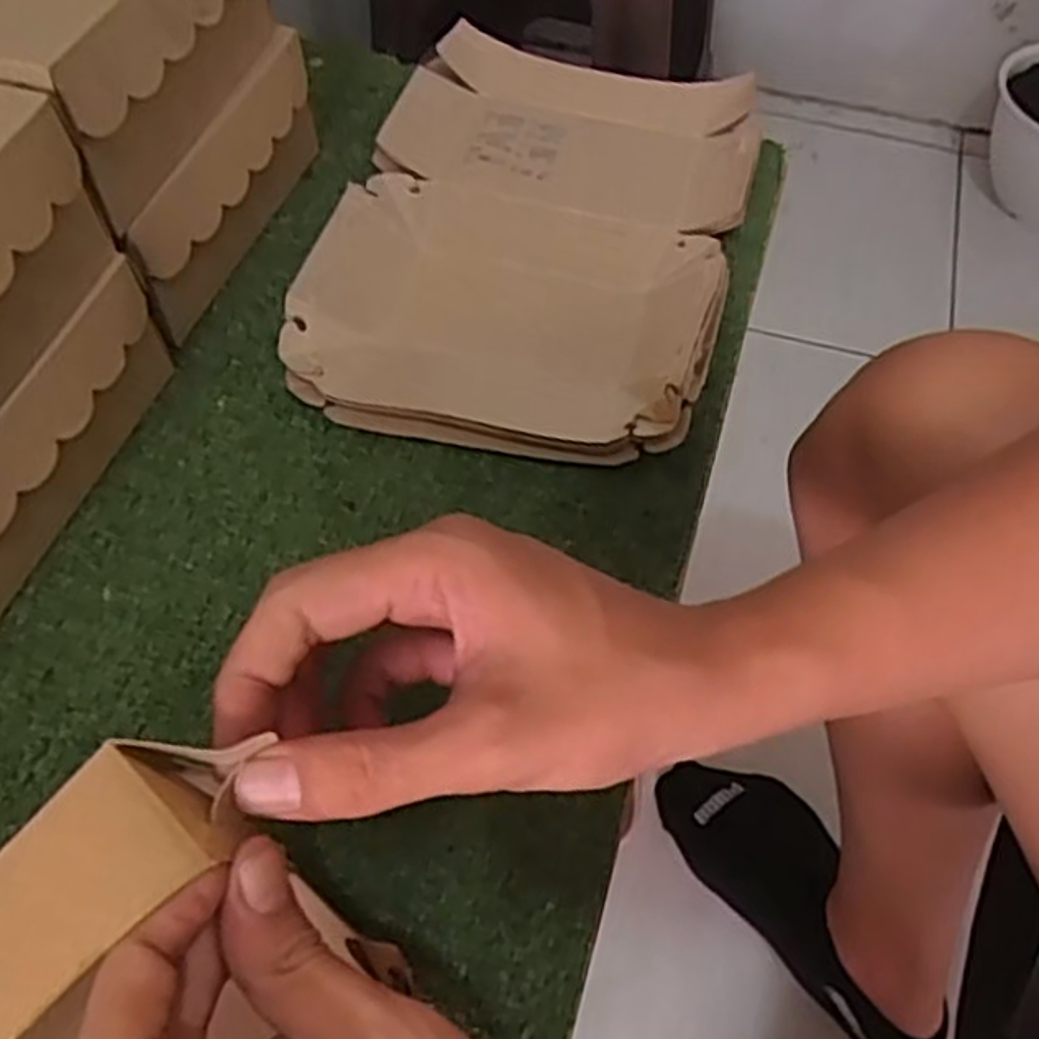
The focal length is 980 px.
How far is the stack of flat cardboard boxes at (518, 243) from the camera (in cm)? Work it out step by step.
Opposite edges: (290, 285), (710, 367)
Real size ≈ 23.5 cm
Size in the image = √((710 − 290)² + (367 − 285)²) = 428 px
Distance from the camera = focal length × real size / size in the image = 980 × 23.5 / 428 = 53.8 cm
